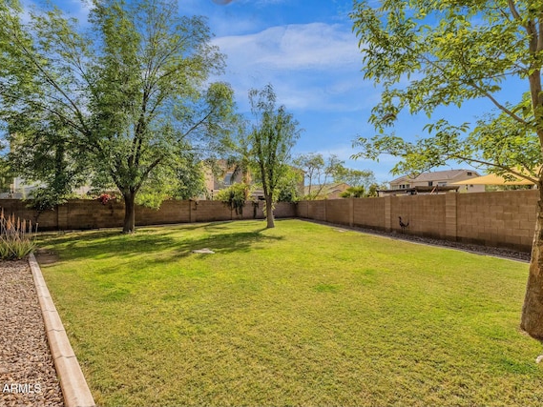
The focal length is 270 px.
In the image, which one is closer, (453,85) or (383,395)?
(383,395)

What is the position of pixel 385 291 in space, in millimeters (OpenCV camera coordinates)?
(1874, 1443, 4460)

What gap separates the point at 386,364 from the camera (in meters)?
2.49

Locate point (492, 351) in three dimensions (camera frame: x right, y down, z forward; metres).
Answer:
(2.20, 1.47, 2.67)

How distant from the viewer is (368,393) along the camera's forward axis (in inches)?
84.2

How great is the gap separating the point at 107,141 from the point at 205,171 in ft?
16.4

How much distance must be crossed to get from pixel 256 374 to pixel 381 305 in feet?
7.34

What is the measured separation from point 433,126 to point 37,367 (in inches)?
183

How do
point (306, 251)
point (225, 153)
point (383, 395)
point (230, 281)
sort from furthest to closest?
1. point (225, 153)
2. point (306, 251)
3. point (230, 281)
4. point (383, 395)

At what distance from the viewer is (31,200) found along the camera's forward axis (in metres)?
12.5

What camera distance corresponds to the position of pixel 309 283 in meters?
4.96

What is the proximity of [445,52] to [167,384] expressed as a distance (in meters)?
4.08

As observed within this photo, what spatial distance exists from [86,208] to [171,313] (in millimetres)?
14051

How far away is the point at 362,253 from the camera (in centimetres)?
774

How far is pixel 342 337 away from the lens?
117 inches

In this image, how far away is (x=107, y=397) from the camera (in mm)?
2131

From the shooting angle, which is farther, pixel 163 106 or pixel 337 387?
pixel 163 106

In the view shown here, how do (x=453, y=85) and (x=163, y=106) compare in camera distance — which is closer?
(x=453, y=85)

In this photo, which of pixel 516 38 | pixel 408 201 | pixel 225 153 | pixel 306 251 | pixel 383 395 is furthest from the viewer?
pixel 225 153

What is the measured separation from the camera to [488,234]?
8.21 m

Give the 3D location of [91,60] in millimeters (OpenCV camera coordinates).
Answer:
(-7038, -5605, 10892)

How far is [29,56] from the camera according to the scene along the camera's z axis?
32.3 feet

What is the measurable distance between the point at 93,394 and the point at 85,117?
11.6 m
